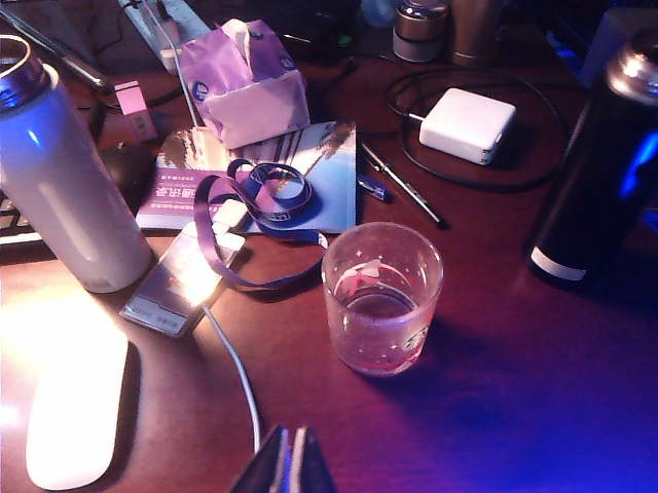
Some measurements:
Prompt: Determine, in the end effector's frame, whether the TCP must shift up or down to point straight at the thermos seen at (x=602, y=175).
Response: To aim directly at the thermos seen at (x=602, y=175), the end effector must shift, in its own frame, down.

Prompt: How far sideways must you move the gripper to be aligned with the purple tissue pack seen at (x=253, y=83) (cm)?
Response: Looks like 7.5 cm to the left.

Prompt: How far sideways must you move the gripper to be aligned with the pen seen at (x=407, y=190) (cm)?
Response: Looks like 7.4 cm to the right.

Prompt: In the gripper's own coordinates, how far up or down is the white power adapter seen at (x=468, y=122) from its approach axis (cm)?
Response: The gripper should go 4.2 cm down.

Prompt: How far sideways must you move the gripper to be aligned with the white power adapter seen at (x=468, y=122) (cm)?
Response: Looks like 14.0 cm to the right.

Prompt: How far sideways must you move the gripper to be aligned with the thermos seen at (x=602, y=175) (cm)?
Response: Looks like 17.7 cm to the right.

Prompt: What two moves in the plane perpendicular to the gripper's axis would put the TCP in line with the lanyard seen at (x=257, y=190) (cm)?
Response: The gripper should go 7.2 cm to the left and 9.1 cm down.

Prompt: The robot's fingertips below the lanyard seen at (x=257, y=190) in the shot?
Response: Yes.

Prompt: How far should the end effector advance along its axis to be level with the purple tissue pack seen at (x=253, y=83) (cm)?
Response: About 40.2 cm, forward only.

